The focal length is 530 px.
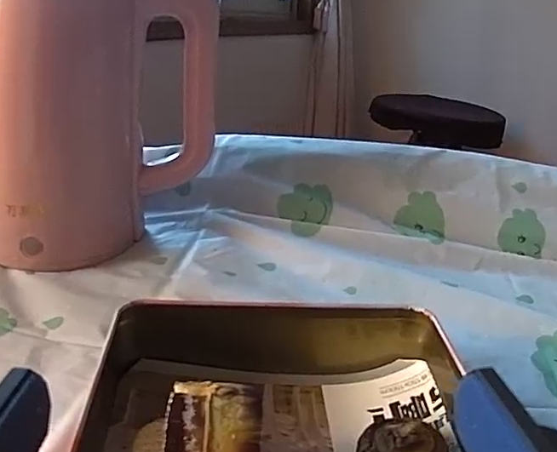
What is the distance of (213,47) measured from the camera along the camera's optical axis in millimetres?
362

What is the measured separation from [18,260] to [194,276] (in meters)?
0.127

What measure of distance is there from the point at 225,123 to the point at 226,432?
177.0 cm

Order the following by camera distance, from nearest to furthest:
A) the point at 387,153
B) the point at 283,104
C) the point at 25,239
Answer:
the point at 25,239, the point at 387,153, the point at 283,104

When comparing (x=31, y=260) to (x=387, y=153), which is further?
(x=387, y=153)

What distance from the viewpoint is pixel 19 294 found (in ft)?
1.011

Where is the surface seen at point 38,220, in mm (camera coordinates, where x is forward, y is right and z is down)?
(328, -163, -4)

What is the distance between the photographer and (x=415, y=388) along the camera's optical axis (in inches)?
9.32

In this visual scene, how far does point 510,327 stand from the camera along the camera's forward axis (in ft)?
1.004

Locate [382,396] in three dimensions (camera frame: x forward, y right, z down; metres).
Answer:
(0.241, 0.051, 0.083)

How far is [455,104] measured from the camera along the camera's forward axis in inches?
87.74

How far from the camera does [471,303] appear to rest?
12.75 inches

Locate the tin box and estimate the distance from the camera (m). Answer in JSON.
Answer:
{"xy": [278, 328], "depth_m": 0.246}

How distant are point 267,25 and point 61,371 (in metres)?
1.919

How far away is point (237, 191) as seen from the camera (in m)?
0.431

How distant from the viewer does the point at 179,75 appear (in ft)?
5.142

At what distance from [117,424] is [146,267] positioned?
0.156 metres

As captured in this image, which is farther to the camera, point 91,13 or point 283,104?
point 283,104
